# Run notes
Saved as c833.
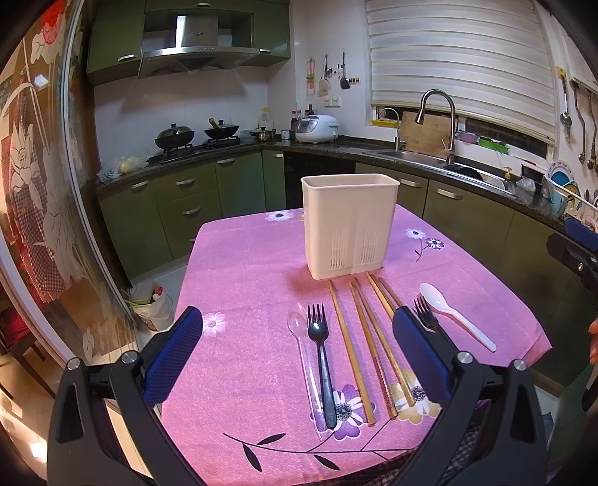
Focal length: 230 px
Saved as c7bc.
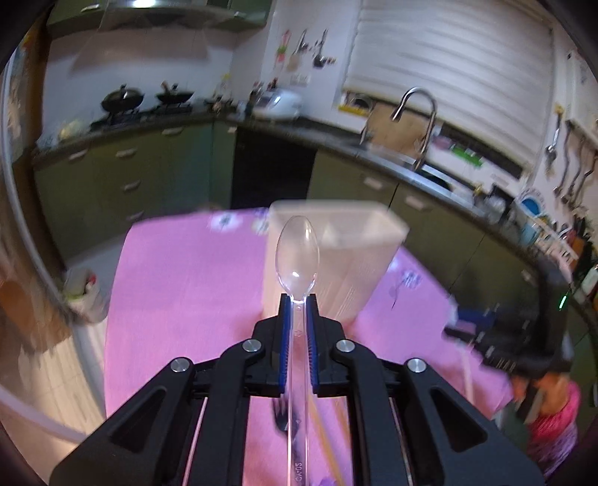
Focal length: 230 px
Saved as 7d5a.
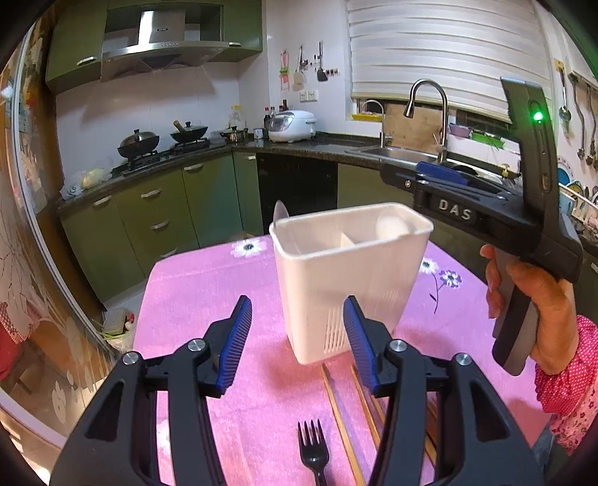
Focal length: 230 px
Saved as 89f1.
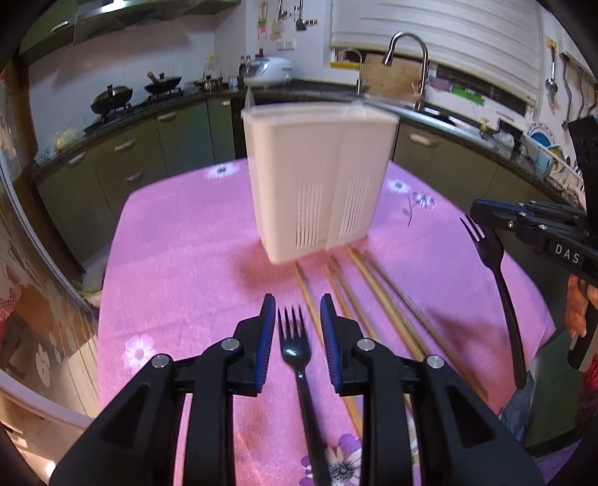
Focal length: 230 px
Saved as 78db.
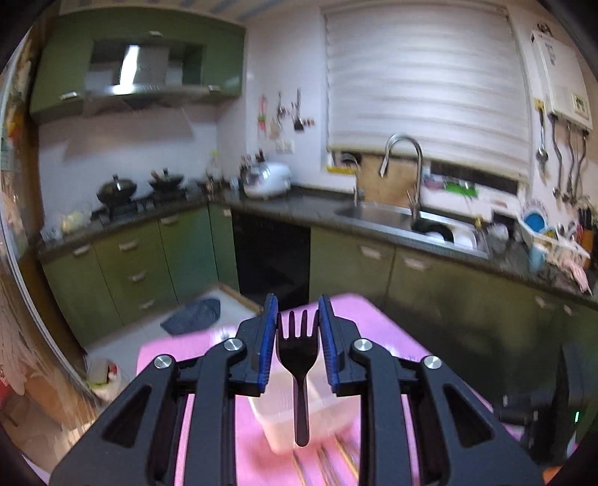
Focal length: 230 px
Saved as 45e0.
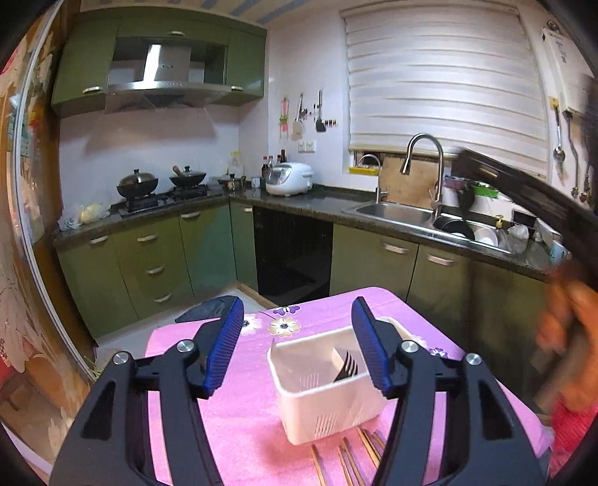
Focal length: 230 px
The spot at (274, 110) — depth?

1751 mm

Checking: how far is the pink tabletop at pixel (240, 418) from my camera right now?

252 mm

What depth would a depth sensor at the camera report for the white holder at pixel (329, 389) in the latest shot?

160 mm

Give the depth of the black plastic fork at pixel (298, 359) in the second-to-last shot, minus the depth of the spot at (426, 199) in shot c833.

-774 mm

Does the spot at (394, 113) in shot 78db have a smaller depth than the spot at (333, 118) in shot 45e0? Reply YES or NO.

YES

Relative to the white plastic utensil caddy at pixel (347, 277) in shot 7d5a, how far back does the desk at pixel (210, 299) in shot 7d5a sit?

160 mm

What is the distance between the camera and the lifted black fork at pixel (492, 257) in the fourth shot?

138 mm

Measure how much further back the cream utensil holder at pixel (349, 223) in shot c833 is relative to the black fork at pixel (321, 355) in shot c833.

78 mm

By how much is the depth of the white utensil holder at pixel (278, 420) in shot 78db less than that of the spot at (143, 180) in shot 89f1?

1047 mm

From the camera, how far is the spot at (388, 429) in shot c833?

161 mm

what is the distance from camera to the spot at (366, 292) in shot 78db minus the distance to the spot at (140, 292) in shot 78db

-290 mm

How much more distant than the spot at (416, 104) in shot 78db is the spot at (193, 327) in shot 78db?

342 mm

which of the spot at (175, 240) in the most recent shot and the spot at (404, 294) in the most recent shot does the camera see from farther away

The spot at (175, 240) in the most recent shot

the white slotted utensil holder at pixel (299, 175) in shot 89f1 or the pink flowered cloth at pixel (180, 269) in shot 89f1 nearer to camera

The white slotted utensil holder

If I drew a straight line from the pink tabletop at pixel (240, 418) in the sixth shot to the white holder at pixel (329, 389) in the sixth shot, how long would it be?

191 mm

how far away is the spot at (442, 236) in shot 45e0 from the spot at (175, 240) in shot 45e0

1472 mm

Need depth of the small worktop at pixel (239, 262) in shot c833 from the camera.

427 mm

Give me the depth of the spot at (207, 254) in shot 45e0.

1571 mm

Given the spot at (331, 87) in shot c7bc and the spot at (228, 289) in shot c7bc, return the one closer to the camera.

The spot at (228, 289) in shot c7bc

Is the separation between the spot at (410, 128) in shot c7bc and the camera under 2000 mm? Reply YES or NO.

YES

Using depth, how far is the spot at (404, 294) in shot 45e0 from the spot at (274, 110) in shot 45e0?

1744 mm

